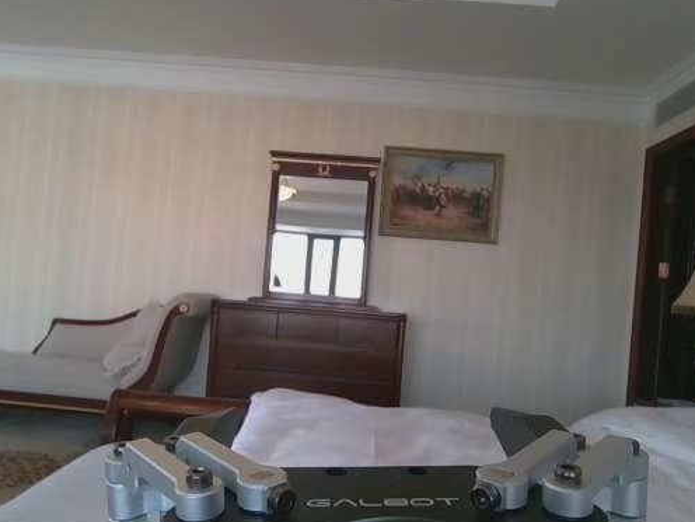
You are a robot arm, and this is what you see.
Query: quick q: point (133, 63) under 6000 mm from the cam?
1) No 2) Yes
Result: 2
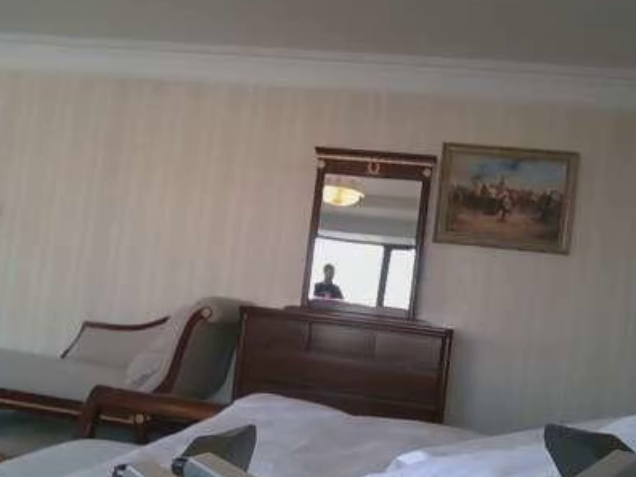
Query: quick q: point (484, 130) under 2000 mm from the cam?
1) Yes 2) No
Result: 2
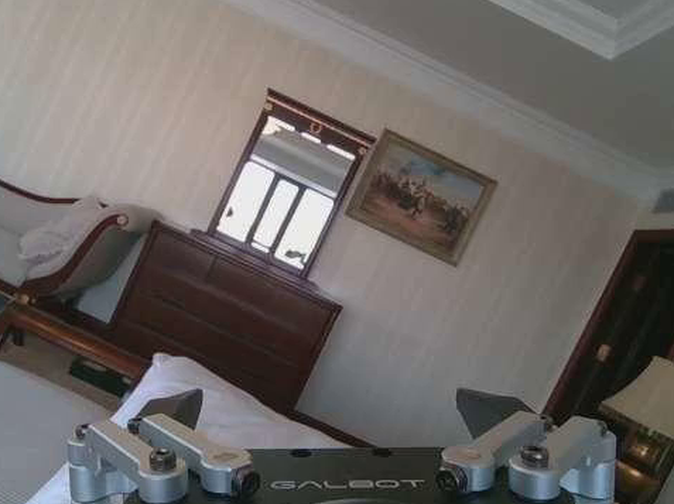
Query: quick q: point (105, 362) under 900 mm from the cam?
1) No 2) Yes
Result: 1
